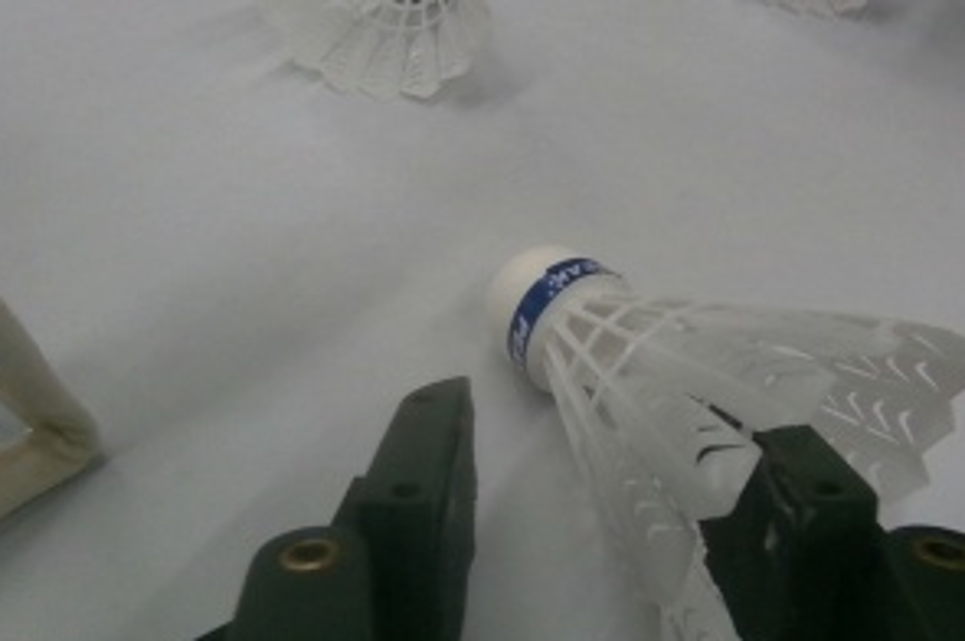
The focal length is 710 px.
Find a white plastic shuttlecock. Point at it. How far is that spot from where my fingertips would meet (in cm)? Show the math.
Where the fingertips would meet: pixel (578, 439), depth ~ 11.4 cm
White plastic shuttlecock: pixel (384, 47), depth ~ 21.8 cm
Forward = object depth - fingertip depth = 21.8 - 11.4 = 10.4 cm
Right of the fingertips ~ -5.1 cm
Down from the fingertips ~ -11.4 cm
Total distance = sqrt(forward**2 + right**2 + down**2) = sqrt(10.4**2 + (-5.1)**2 + (-11.4)**2) = 16.3 cm
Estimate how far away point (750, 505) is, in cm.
8.1
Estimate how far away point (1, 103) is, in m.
0.181
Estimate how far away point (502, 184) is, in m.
0.188
